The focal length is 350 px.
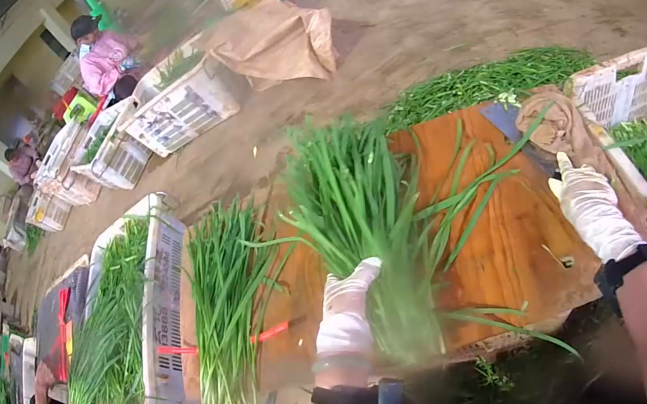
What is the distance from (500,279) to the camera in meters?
0.426

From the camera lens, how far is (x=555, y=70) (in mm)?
869

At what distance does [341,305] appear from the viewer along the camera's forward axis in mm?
393

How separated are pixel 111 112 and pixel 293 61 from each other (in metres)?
1.583

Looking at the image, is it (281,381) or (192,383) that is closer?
(281,381)

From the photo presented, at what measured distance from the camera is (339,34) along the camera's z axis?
5.329 feet

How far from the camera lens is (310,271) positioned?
1.895 feet

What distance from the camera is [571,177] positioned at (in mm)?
395

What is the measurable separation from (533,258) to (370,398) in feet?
0.963

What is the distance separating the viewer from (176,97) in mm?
1507

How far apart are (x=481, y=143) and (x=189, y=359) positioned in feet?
2.281

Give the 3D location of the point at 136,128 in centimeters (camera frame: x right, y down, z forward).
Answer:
(-101.1, -39.4, 162.1)

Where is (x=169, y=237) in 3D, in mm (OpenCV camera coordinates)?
(-487, 96, 1004)

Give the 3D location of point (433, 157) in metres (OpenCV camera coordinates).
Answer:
(0.185, -0.078, 0.569)

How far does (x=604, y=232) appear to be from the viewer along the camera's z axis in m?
0.303

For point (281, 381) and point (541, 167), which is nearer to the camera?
point (541, 167)

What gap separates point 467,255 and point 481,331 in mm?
115

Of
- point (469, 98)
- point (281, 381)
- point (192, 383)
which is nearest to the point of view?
point (281, 381)

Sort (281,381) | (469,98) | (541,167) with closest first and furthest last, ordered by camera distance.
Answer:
1. (541,167)
2. (281,381)
3. (469,98)

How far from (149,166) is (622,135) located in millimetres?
2225

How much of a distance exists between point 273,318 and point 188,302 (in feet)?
0.790

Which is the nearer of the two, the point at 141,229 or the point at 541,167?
the point at 541,167

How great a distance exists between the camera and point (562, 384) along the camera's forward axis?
51.3 cm
